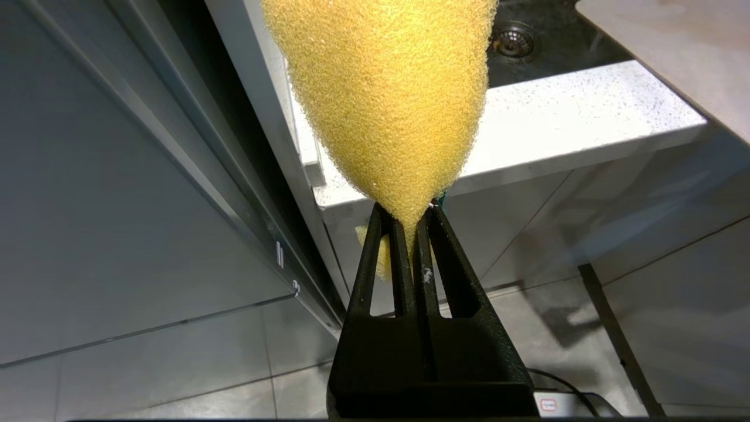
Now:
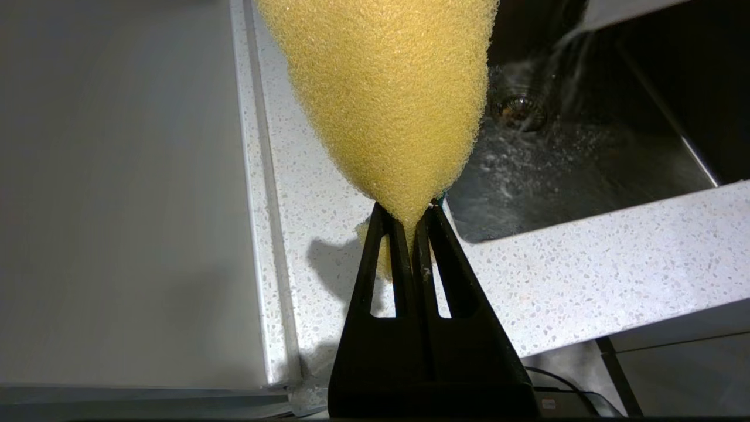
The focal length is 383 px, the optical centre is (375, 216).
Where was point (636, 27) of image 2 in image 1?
out of view
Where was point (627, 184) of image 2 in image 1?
hidden
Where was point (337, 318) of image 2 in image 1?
hidden
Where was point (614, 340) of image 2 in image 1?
[600, 274]
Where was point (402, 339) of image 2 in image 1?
on the gripper
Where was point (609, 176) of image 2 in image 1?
hidden
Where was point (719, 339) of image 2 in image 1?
[688, 245]
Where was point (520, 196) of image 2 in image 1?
hidden
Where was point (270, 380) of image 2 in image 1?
[304, 158]
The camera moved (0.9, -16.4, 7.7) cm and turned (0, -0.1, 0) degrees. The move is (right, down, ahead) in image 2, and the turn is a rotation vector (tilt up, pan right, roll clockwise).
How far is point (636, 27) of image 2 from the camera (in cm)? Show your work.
Match in image 1: out of view, so can't triangulate
Depth: about 67.8 cm
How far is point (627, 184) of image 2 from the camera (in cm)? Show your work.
Match in image 1: hidden, so can't triangulate
Depth: about 60.6 cm
